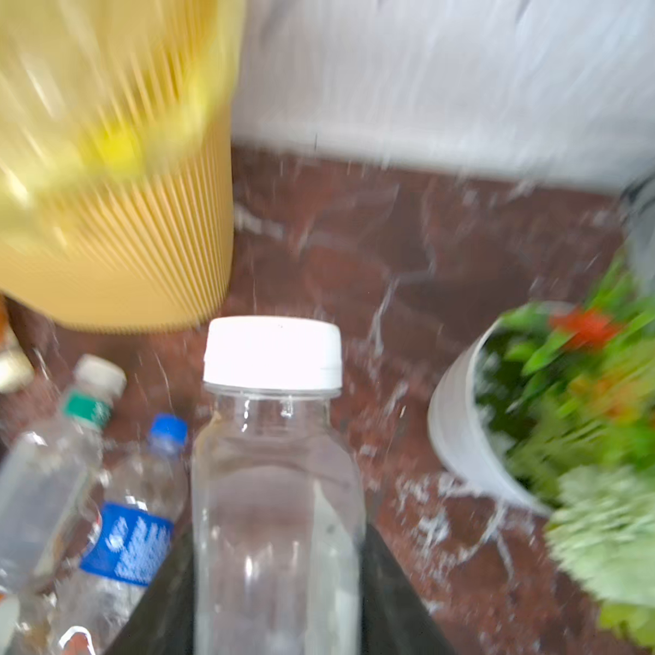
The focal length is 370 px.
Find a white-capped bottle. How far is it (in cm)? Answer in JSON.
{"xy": [9, 553], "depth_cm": 25.5}
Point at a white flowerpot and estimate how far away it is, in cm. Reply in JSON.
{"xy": [468, 456], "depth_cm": 25.0}
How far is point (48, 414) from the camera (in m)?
0.344
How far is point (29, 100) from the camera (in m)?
0.110
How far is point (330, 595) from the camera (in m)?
0.071
